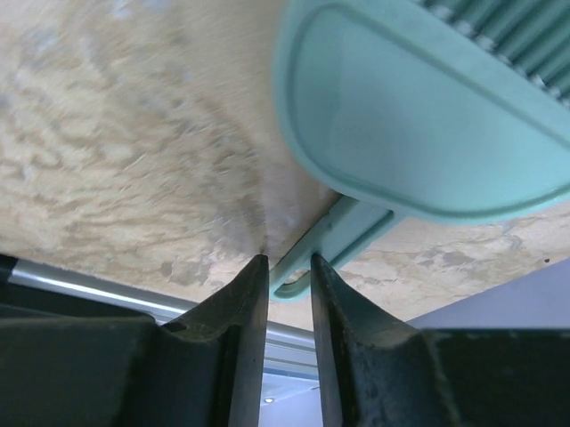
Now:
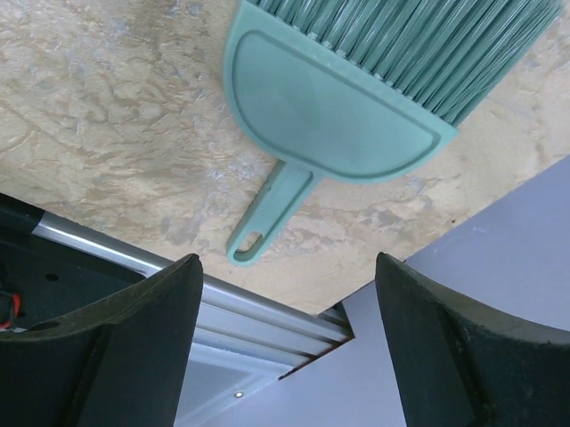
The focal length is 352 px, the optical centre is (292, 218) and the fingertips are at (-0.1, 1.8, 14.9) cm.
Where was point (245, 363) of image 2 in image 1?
[275, 379]
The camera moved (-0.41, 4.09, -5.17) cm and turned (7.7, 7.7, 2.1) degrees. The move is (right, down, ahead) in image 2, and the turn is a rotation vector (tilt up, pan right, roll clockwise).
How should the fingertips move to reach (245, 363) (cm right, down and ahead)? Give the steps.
Same point in image 1: (275, 379)
Lens distortion: small
Without the rotation = (275, 379) rotated by (-7.7, -7.7, -2.1) degrees = (231, 445)
Disparity in y = 445 − 363 = 82 px
Pixels from centre = 445 − 218 = 227 px
Depth = (focal length × move down − pixels from centre × move ahead) / disparity = (352 × 4.09 − 227 × (-5.17)) / 82 = (1439.68 − (-1173.59)) / 82 = 2613.27 / 82 = 31.9 cm
Right of the camera = (x − centre x) × depth / focal length = (245 − 292) × 31.9 / 352 = -4.3 cm
Down from the camera = (y − centre y) × depth / focal length = (363 − 218) × 31.9 / 352 = 13.1 cm
Offset = (right, down, depth) − fingertips = (-4.3, 13.1, 31.9) − (-0.1, 1.8, 14.9) = (-4.2, 11.3, 17.0) cm
Between the fingers? no
